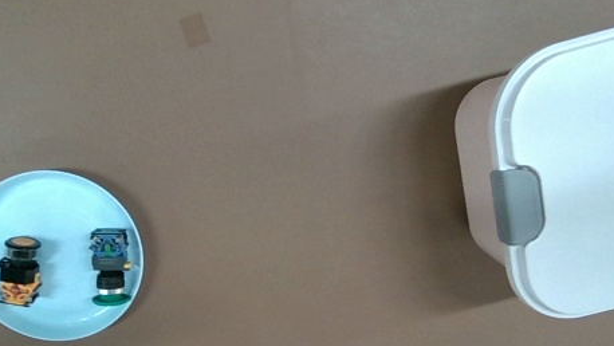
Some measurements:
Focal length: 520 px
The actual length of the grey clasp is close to 6.7 centimetres.
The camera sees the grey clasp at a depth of 43.6 centimetres.
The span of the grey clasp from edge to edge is 3.9 centimetres.
